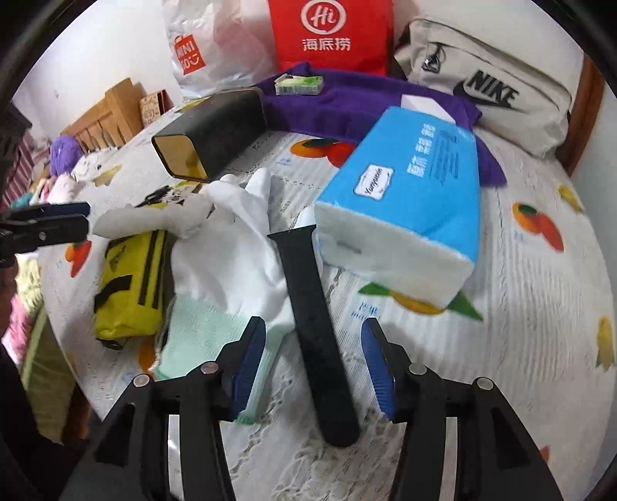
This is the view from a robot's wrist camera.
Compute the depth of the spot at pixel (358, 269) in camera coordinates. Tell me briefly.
The spot at pixel (358, 269) is at a depth of 14.6 centimeters.
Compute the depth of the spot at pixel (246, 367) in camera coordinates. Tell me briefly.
The spot at pixel (246, 367) is at a depth of 8.2 centimeters.
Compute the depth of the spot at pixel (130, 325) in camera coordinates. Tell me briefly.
The spot at pixel (130, 325) is at a depth of 10.7 centimeters.
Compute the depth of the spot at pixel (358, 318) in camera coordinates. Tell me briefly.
The spot at pixel (358, 318) is at a depth of 13.6 centimeters.
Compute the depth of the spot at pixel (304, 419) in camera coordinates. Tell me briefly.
The spot at pixel (304, 419) is at a depth of 10.8 centimeters.
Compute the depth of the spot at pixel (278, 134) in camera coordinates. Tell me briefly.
The spot at pixel (278, 134) is at a depth of 26.2 centimeters.
